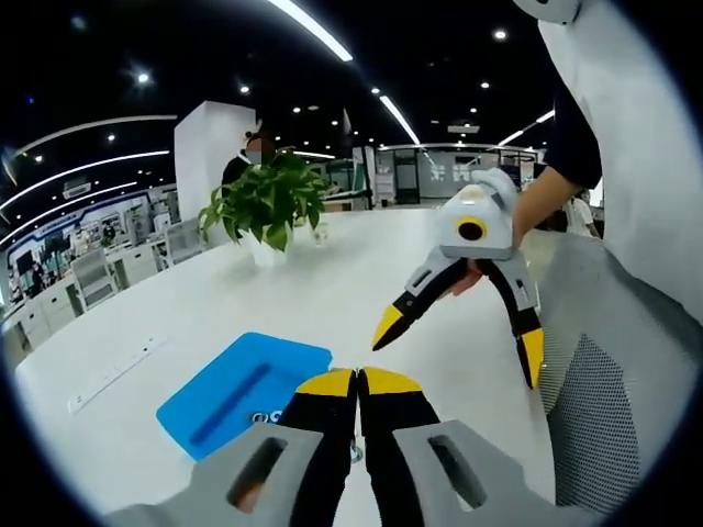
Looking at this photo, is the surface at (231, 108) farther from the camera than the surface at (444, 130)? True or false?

false

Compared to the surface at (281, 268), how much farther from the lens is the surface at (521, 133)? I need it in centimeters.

~364 cm

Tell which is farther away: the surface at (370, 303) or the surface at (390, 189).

the surface at (390, 189)

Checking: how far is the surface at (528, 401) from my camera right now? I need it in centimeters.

~16 cm

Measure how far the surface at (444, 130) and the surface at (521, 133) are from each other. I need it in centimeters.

~224 cm

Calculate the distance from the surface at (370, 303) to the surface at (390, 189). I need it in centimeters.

~564 cm

